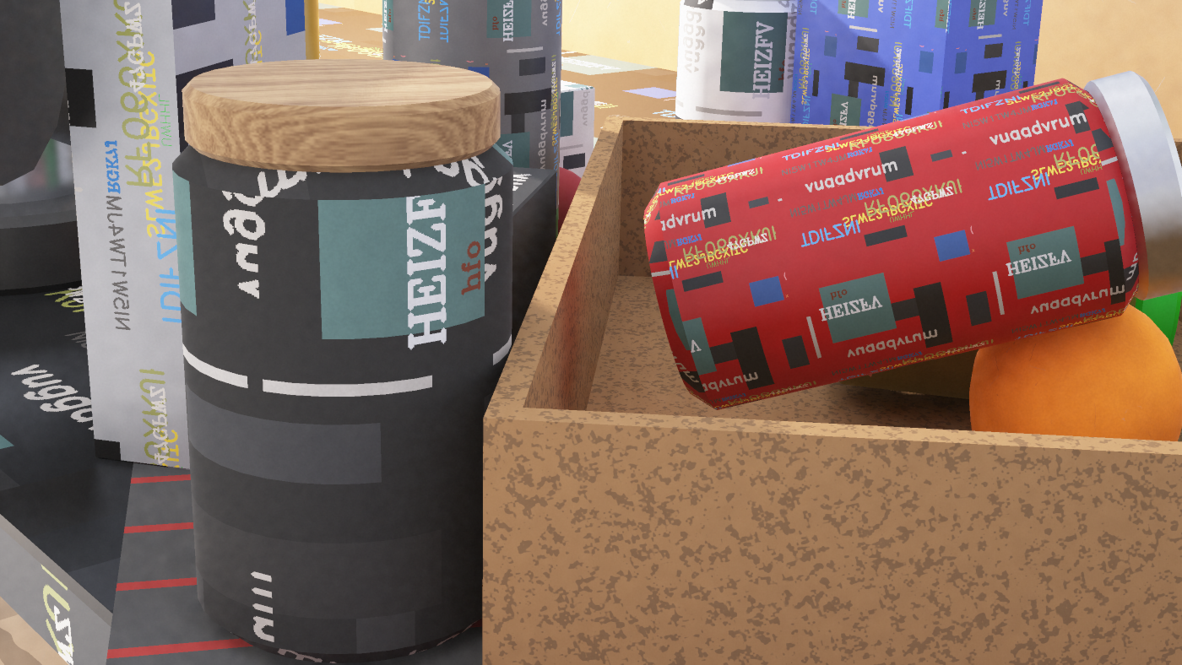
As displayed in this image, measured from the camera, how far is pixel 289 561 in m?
0.380

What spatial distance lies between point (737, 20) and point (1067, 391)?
0.370 meters

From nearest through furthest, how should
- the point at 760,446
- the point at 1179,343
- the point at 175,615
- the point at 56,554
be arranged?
the point at 760,446, the point at 175,615, the point at 56,554, the point at 1179,343

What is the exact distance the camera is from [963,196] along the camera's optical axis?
420 mm

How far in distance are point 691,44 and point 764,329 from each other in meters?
0.388

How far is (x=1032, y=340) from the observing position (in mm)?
463

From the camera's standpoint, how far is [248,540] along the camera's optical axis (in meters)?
0.382

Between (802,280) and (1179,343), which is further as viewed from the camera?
(1179,343)

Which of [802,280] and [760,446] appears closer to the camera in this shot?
[760,446]

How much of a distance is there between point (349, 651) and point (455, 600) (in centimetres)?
2.9

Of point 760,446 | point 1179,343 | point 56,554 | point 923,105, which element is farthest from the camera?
point 923,105

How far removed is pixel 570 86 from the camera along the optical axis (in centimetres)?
79.7

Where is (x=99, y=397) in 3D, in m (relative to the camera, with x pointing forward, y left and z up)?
(0.506, 0.158, -0.021)

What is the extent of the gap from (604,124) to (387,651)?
35.1 cm

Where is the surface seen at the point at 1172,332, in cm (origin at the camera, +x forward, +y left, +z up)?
(52.5, -19.4, 0.0)

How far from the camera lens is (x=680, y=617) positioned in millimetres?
361

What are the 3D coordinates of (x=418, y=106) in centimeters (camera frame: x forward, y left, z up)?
(35.6, 3.9, 5.1)

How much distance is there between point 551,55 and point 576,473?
339 mm

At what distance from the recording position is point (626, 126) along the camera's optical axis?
703 mm

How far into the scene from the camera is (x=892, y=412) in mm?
564

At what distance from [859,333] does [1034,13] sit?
367mm

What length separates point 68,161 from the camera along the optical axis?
0.712 metres

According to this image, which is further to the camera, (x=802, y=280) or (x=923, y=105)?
(x=923, y=105)
